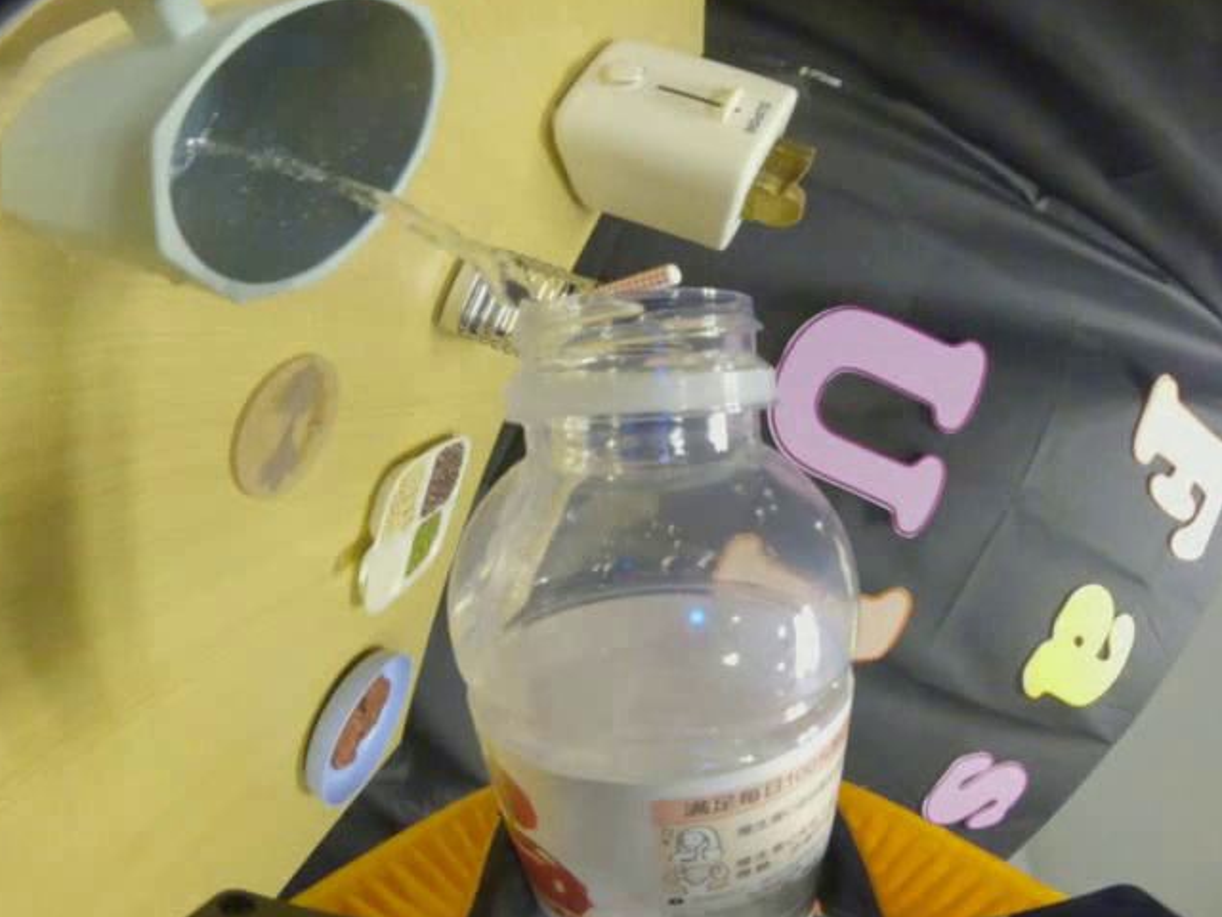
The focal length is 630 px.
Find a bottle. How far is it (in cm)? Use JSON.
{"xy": [652, 598], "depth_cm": 8.3}
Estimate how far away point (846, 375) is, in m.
0.820
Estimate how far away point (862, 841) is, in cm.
10.6
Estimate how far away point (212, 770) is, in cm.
30.5
